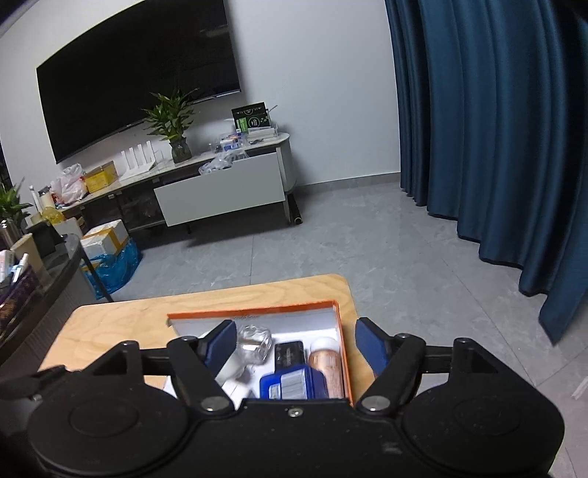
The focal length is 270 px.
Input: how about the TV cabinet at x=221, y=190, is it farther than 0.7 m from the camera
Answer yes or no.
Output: Yes.
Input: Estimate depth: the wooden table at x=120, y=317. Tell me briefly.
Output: 0.43 m or so.
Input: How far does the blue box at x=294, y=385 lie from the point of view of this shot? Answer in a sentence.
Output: It's 0.23 m away.
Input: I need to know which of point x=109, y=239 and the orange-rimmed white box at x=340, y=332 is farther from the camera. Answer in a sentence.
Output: Point x=109, y=239 is further.
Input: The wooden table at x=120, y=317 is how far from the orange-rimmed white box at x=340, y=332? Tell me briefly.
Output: About 0.41 m apart.
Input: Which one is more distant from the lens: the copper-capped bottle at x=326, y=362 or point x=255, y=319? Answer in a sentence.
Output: Point x=255, y=319 is more distant.
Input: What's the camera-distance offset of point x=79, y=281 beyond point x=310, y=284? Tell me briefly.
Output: 0.25 m, approximately.
